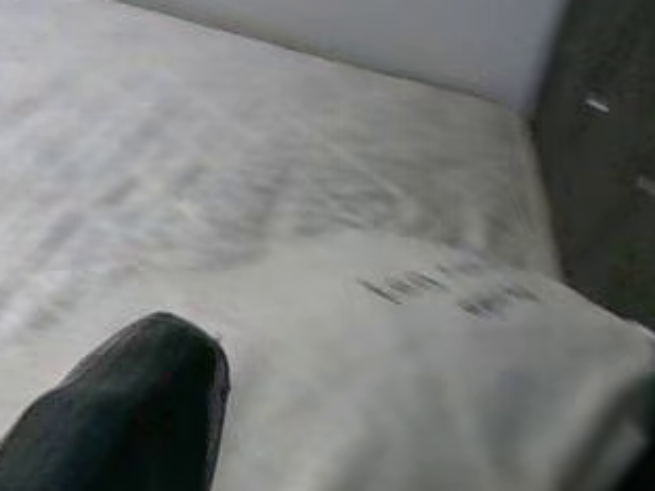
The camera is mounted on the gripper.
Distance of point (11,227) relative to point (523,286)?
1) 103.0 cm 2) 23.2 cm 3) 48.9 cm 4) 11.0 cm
3) 48.9 cm
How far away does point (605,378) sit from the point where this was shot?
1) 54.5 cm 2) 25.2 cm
1) 54.5 cm
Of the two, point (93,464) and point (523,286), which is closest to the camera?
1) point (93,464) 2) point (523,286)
1) point (93,464)
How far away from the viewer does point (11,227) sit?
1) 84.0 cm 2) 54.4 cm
1) 84.0 cm
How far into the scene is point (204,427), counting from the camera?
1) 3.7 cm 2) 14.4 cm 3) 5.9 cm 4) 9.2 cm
4) 9.2 cm
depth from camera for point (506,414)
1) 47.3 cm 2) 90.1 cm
1) 47.3 cm
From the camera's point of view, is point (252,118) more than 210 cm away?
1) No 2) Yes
1) No
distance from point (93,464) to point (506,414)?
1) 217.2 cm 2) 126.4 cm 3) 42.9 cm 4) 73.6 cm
3) 42.9 cm
